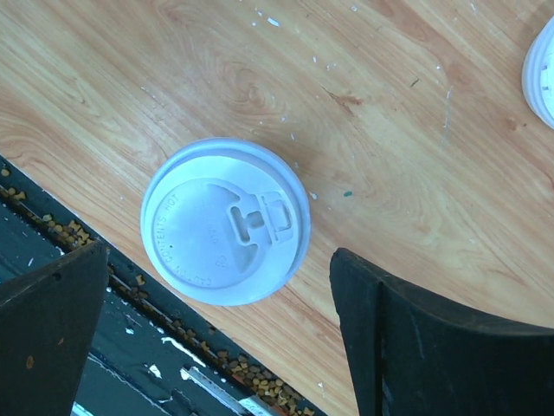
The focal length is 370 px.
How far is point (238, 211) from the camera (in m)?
0.18
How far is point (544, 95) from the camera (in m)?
0.23
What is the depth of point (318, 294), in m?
0.30
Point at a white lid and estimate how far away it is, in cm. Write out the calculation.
Pixel: (224, 217)
Opposite edges: (140, 221), (309, 221)
Size in pixels = 309 - 140 = 169 px
Real size ≈ 8.5 cm
Distance from the camera = focal length * real size / size in pixels = 370 * 8.5 / 169 = 18.6 cm
